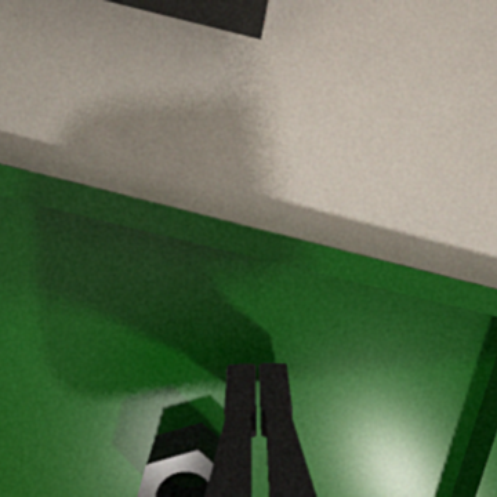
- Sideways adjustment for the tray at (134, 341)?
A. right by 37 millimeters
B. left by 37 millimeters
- B. left by 37 millimeters
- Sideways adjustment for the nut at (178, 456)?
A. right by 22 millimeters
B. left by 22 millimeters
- B. left by 22 millimeters
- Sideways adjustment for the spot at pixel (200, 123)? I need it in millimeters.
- Left by 16 millimeters.
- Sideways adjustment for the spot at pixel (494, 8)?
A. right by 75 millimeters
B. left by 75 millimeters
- A. right by 75 millimeters
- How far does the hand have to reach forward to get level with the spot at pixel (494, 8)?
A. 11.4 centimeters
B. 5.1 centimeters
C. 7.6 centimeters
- B. 5.1 centimeters
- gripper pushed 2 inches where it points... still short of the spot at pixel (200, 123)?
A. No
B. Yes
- A. No
